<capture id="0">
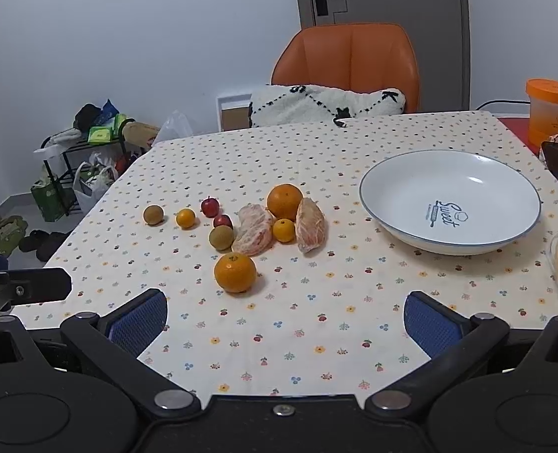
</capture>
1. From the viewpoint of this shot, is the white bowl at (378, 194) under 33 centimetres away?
no
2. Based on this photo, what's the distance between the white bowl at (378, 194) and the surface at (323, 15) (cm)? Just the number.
158.0
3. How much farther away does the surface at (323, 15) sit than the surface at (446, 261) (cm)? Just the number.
129.0
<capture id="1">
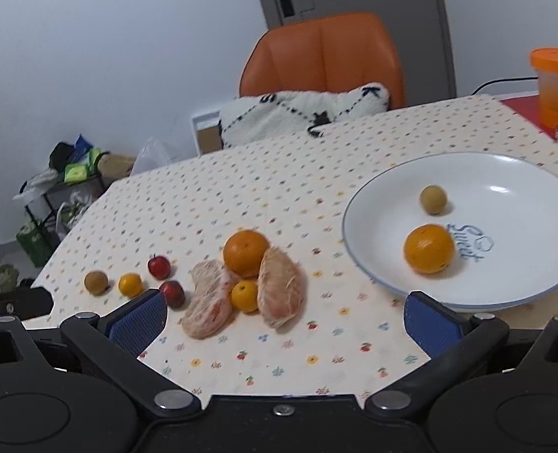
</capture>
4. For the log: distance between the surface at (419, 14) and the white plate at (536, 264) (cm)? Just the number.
173.4
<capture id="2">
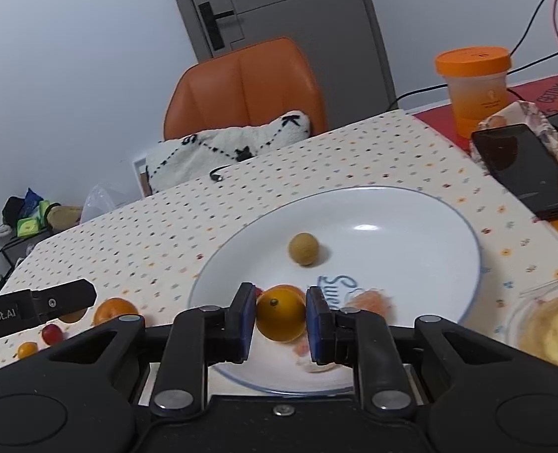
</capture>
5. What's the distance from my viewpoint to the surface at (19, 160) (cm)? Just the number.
168.6
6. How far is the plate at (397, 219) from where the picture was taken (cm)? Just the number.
29.8
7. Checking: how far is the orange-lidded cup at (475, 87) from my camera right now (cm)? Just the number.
38.4
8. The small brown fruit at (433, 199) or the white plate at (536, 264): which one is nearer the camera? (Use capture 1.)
white plate
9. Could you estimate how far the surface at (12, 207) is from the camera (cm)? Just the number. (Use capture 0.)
242.8
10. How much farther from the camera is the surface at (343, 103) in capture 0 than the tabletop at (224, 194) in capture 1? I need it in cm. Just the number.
53.8
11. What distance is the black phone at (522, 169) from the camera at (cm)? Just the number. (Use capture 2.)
30.5
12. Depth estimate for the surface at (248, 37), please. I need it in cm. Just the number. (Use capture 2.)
157.6
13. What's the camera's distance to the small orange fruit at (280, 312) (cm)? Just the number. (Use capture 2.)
12.7
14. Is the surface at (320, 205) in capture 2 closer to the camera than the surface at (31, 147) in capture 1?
yes
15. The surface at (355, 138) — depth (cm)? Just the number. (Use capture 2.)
53.9
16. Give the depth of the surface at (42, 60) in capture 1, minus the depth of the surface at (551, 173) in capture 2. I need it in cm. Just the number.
133.2
